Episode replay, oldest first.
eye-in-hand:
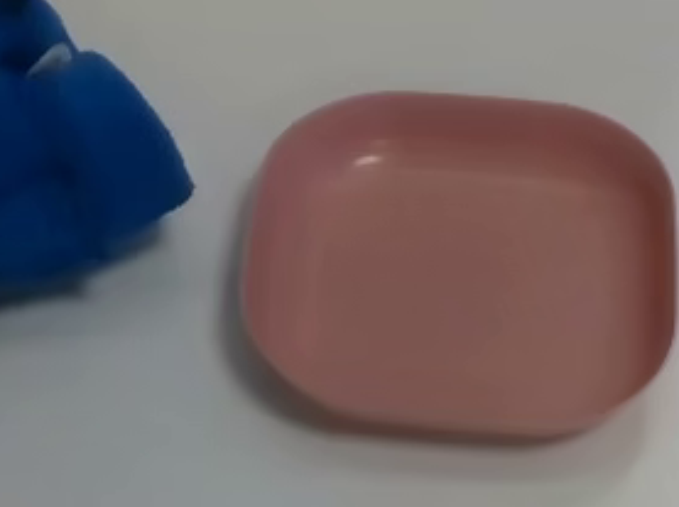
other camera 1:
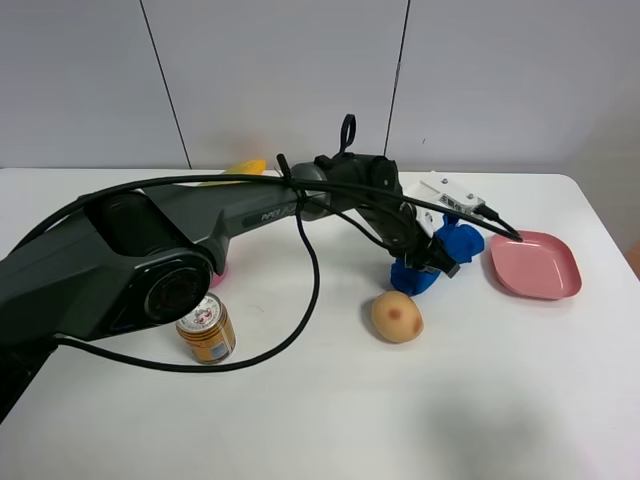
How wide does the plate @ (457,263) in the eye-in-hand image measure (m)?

0.146 metres

